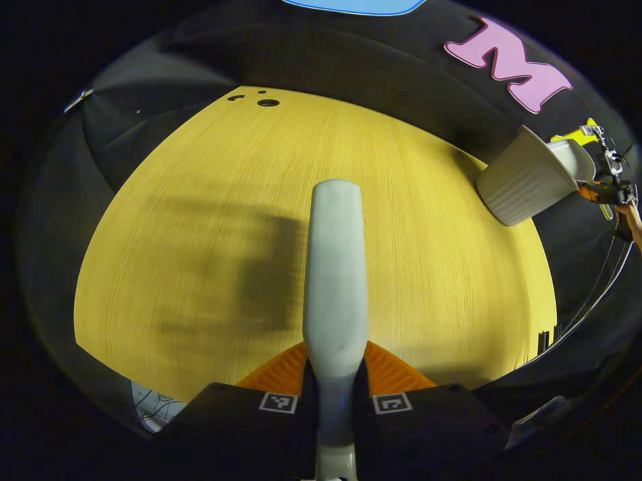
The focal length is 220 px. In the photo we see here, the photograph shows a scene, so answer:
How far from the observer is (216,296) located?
198 mm

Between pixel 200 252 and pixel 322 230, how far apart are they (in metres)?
0.163

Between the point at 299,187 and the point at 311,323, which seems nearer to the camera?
the point at 311,323

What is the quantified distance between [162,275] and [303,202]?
0.683 feet

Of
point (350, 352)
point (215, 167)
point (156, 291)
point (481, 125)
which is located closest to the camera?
point (350, 352)

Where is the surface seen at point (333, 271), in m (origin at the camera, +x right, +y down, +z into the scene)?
(0.007, 0.020, 0.119)

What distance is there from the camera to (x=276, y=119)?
1.221 feet

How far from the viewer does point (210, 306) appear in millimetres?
191

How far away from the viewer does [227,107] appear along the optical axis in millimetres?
364

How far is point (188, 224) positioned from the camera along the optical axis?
0.747 ft

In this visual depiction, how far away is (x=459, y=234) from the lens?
33.6 cm

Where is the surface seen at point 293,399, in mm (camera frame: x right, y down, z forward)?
(-13, 74, 64)

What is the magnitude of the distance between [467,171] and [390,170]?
1.030 ft

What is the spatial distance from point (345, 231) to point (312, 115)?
419mm

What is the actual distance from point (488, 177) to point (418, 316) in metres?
0.454

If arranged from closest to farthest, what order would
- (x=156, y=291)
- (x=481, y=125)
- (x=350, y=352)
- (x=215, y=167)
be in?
(x=350, y=352), (x=156, y=291), (x=215, y=167), (x=481, y=125)

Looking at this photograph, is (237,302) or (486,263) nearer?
(237,302)

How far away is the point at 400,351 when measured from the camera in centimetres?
21.4

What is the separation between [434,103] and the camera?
1.345 ft

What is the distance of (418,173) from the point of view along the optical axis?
0.392 m

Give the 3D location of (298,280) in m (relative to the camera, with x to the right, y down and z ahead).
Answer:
(-0.025, 0.050, 0.229)

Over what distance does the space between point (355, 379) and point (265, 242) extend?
191 millimetres

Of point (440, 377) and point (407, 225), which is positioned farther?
point (407, 225)
